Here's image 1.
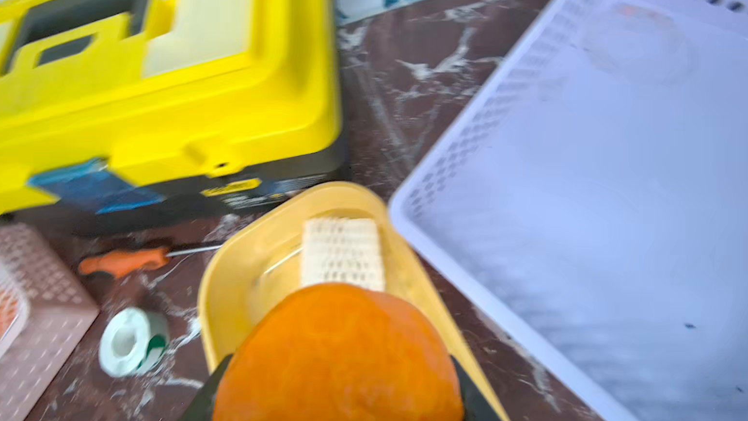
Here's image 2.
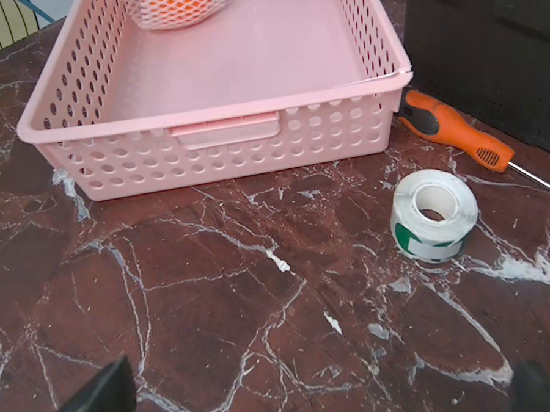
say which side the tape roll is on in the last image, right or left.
Right
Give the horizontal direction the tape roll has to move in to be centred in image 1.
Right
